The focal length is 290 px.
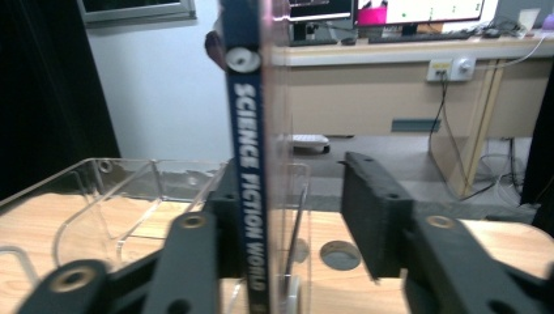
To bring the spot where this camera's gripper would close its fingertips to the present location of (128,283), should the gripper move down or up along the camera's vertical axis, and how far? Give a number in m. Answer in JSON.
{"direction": "down", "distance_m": 0.023}

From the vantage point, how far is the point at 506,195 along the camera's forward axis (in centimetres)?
141.4

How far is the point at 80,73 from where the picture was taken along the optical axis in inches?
51.89

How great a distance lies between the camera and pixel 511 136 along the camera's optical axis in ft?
4.153

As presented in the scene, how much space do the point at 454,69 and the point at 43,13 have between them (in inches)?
68.31

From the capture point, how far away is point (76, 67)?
1.301 metres

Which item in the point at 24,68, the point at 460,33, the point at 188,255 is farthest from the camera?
the point at 460,33

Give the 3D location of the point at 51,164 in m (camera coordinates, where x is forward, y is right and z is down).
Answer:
(1.378, -1.099, 0.036)

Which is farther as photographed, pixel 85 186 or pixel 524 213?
pixel 524 213

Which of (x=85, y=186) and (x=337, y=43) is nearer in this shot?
(x=85, y=186)

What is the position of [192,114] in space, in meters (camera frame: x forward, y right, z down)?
(1.514, -0.445, -0.225)

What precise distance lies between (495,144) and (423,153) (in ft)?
1.406

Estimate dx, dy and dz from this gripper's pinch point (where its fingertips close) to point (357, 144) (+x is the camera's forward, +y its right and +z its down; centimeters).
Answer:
(198.1, 58.8, -9.6)

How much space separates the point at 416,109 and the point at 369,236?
1.389 metres

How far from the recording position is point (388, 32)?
1529 millimetres

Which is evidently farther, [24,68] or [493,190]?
[493,190]

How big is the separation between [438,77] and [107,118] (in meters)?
1.583

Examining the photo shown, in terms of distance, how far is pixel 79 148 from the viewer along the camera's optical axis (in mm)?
1371

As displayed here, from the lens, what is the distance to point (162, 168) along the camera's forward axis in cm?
28.8

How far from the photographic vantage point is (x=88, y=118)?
4.560 ft

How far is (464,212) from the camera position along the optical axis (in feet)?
4.354

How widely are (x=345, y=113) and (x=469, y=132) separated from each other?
0.569 metres

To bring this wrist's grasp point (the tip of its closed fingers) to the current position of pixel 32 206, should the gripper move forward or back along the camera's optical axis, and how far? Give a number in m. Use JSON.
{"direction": "forward", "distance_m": 0.136}

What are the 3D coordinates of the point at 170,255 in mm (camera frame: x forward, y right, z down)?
(62, -23, 22)

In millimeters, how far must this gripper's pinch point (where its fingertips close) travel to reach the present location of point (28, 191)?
260

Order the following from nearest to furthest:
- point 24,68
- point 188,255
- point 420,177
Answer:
point 188,255 → point 24,68 → point 420,177

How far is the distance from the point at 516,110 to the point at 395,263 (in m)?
1.531
